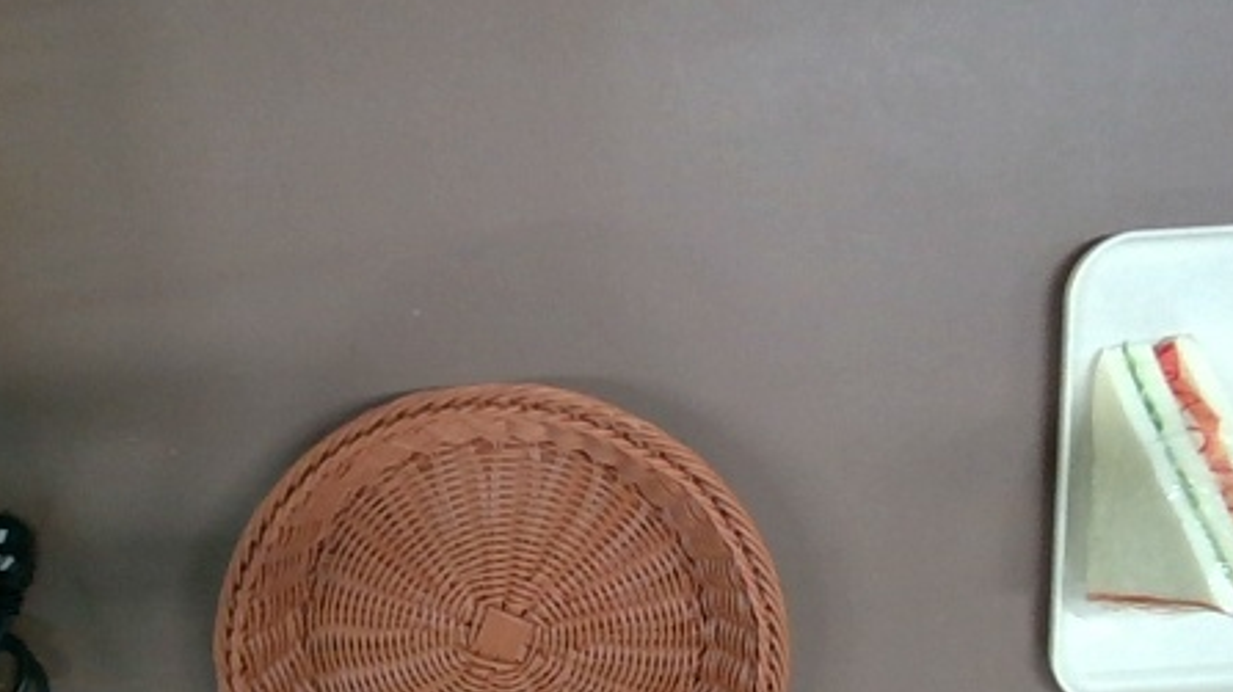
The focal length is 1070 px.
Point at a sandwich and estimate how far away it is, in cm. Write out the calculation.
Pixel: (1187, 536)
Edges: (1194, 608), (1200, 355)
Apparent span = sqrt((1200 - 1194)^2 + (608 - 355)^2) = 253 px
True span: about 13.1 cm
Depth = focal length * true span / apparent span = 1070 * 13.1 / 253 = 55.4 cm
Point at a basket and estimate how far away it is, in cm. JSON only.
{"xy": [500, 594], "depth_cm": 58.1}
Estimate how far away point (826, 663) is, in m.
0.601
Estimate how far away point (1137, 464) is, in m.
0.544
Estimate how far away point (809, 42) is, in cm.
53.1
